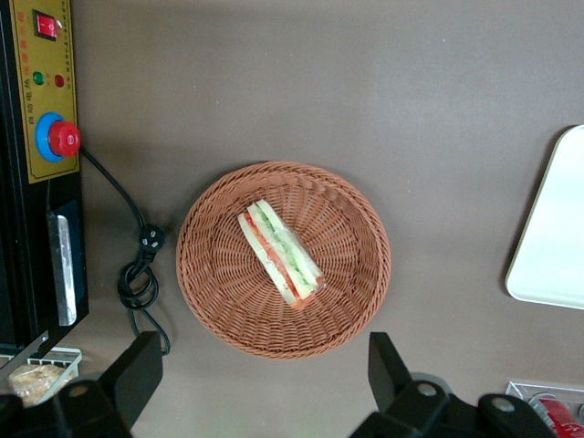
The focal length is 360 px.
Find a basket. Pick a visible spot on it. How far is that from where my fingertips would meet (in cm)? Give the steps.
Where the fingertips would meet: pixel (268, 337), depth ≈ 16.3 cm
Basket: pixel (359, 297), depth ≈ 51.7 cm
Forward = object depth − fingertip depth = 51.7 − 16.3 = 35.4 cm
Right of the fingertips ≈ 10.8 cm
Down from the fingertips ≈ 5.5 cm
Total distance = √(forward² + right² + down²) = √(35.4² + 10.8² + 5.5²) = 37.4 cm
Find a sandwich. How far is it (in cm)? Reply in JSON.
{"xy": [280, 253], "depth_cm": 43.4}
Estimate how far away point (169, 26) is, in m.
0.45
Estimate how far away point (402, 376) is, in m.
0.11
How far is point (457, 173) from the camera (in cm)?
49.5
